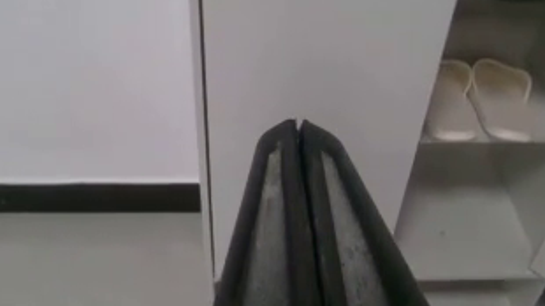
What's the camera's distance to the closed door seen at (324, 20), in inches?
19.8in
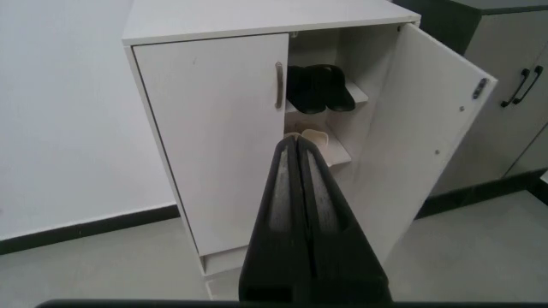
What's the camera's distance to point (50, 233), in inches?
34.0in
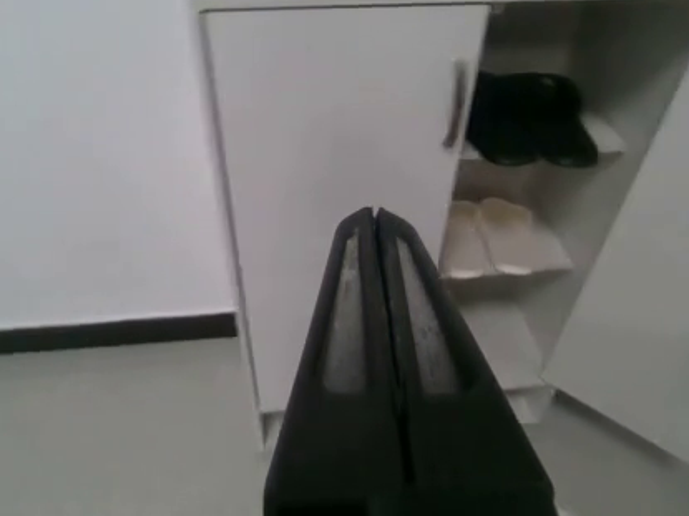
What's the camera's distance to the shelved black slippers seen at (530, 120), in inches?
24.4in
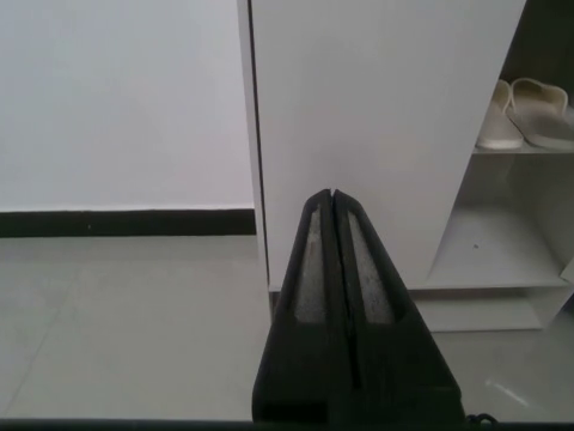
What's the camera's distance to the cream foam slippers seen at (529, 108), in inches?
20.0in
